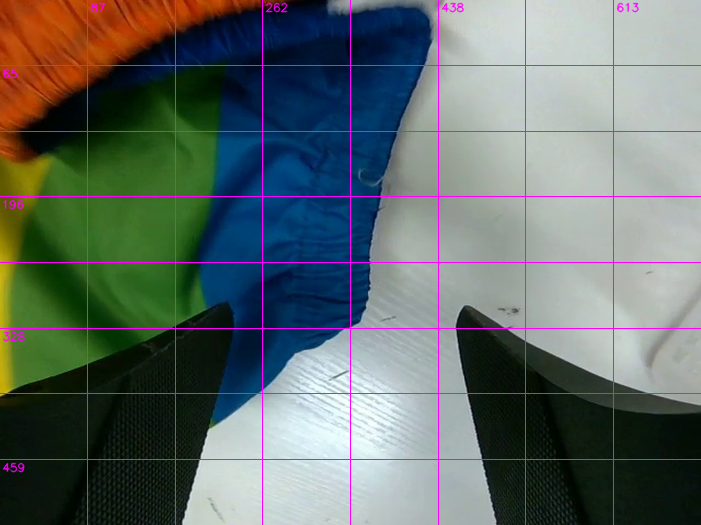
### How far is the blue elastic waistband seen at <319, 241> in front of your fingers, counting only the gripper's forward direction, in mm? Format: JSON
{"estimate_mm": 41}

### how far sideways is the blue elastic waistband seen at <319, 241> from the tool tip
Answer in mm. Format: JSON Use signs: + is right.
{"right_mm": -12}

